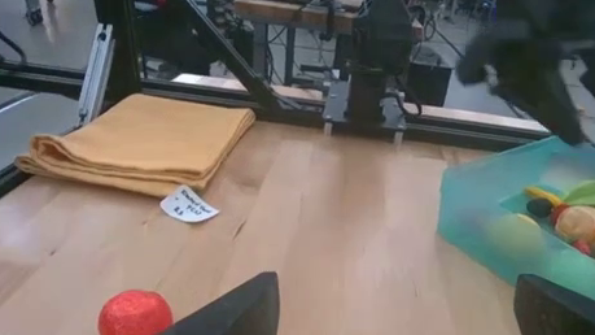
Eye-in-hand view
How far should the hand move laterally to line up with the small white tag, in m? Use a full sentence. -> For the fingers to line up with the small white tag, the hand should shift 0.17 m to the left.
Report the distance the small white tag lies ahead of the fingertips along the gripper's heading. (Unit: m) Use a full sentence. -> The axial distance from the jaws to the small white tag is 0.30 m.
